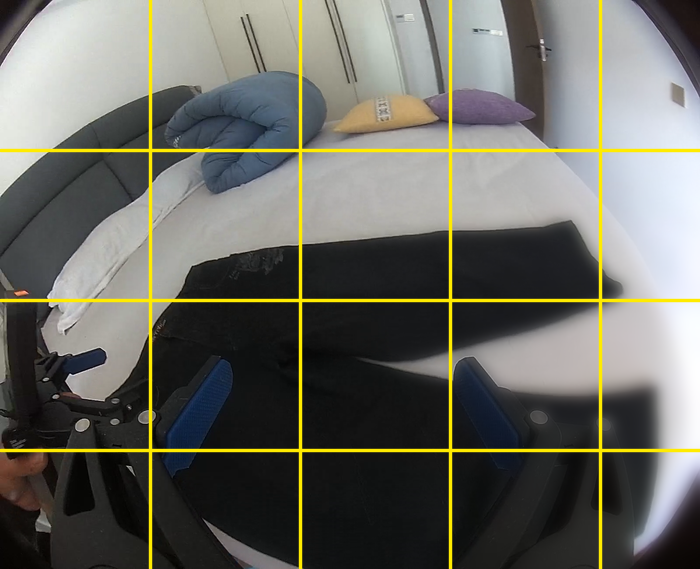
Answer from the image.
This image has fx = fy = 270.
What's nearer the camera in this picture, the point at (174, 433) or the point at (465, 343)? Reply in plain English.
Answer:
Closer: the point at (174, 433)
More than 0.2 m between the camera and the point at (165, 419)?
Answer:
No.
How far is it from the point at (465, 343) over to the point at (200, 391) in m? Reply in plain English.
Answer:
approx 0.232 m
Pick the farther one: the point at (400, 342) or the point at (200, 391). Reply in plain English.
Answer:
The farther one is the point at (400, 342).
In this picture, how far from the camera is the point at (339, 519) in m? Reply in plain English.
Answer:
0.149 m.
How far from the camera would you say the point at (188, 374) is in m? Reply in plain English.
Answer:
The point at (188, 374) sits about 0.288 m away.
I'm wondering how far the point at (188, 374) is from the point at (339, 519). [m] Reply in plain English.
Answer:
I'd say 0.251 m.
